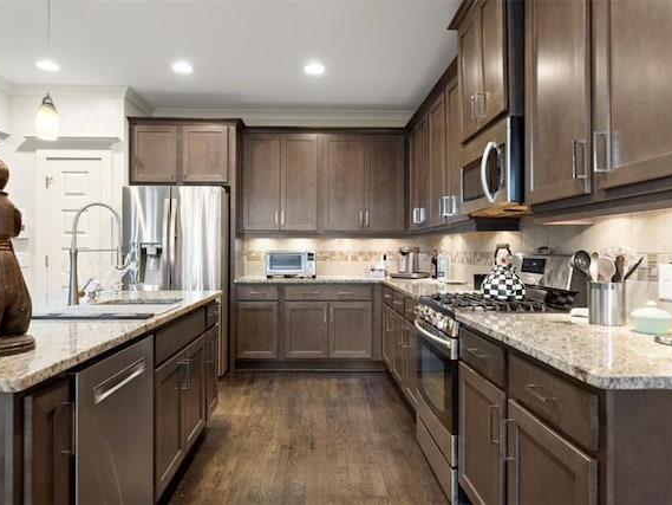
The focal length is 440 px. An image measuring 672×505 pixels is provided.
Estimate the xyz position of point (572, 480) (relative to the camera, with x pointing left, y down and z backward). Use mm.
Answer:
(-601, 581, -1132)

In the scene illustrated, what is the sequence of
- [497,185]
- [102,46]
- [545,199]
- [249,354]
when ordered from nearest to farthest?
[545,199] < [497,185] < [102,46] < [249,354]

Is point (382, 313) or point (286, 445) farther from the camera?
point (382, 313)

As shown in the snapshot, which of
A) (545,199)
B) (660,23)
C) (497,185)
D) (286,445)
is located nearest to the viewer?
(660,23)

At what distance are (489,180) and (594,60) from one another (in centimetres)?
83

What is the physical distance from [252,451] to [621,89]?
2528 millimetres

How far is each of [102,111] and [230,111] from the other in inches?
50.1

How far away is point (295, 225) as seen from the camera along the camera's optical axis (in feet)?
15.1

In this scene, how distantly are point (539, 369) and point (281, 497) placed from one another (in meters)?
1.48

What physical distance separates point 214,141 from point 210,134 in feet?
0.26

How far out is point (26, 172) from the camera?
4.23m

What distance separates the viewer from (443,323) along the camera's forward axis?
215cm

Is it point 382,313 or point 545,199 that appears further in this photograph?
point 382,313

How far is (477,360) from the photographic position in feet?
5.89

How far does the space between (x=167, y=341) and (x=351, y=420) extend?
1.65m

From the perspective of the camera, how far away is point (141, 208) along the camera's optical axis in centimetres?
403

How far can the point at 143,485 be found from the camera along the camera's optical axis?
1701mm

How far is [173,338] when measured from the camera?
206 centimetres

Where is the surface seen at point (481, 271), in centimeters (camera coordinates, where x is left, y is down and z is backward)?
(-114, 15, -348)

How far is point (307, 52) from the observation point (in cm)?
342

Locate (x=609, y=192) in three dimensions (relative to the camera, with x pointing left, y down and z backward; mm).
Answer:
(-889, -196, -1445)

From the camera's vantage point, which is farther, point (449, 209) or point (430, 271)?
point (430, 271)

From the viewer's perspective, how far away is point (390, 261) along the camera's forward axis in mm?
5020
